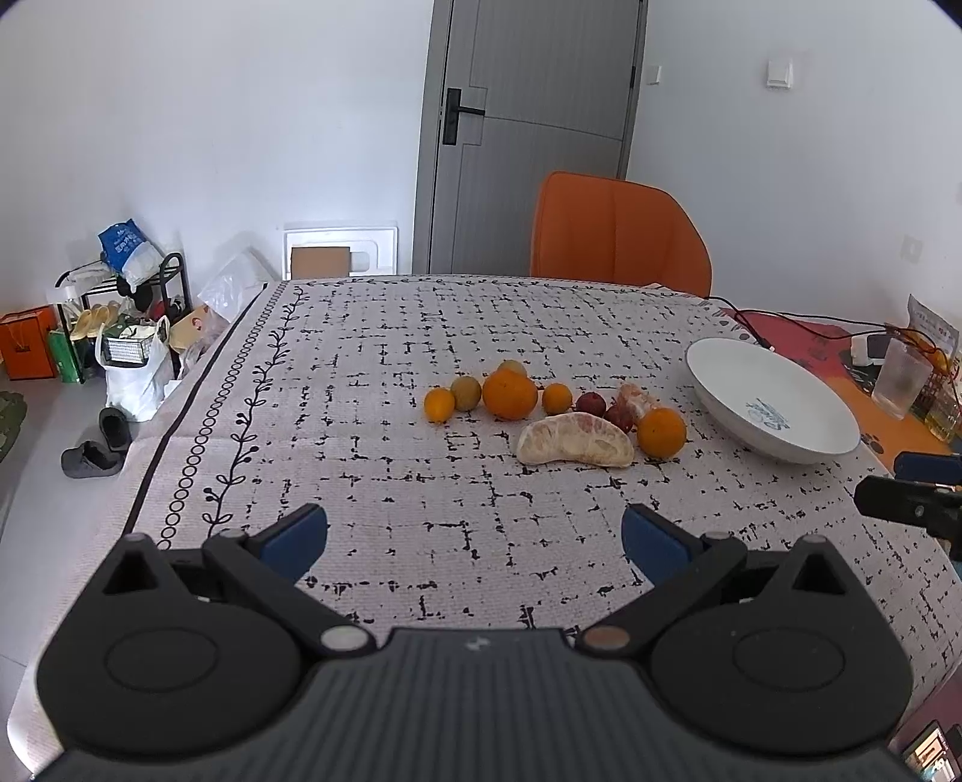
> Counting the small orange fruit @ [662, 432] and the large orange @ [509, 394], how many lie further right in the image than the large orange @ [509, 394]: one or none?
one
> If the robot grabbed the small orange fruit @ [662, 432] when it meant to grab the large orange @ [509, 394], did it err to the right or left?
right
